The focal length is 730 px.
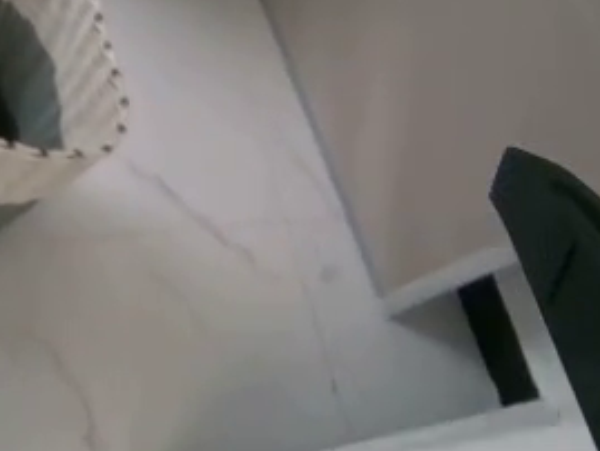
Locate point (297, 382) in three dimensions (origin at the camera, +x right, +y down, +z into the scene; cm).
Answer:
(-0.9, 25.7, 122.5)

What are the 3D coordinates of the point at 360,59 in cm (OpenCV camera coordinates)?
(10.8, -31.8, 138.8)

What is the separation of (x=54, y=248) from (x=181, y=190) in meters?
0.257

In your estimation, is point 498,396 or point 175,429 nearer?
point 175,429

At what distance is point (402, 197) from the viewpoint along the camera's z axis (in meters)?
1.341

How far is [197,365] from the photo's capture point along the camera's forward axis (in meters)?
1.133

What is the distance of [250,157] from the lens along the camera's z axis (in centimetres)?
133.6

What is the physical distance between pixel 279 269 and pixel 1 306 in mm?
493

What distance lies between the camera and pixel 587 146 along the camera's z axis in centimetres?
112.9

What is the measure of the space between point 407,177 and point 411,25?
0.883 feet

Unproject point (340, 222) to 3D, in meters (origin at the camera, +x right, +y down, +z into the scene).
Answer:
(0.069, -0.010, 1.400)

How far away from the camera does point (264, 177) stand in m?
1.334

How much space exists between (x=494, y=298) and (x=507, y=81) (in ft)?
1.466

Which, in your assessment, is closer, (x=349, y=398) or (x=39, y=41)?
(x=39, y=41)

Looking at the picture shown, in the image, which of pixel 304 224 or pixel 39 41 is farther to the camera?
pixel 304 224

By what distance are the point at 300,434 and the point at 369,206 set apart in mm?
438

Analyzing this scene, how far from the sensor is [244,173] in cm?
131.5

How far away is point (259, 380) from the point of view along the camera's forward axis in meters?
1.185

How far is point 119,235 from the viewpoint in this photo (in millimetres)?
1127

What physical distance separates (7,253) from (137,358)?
25.2 centimetres

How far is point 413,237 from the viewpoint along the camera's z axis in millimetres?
1328
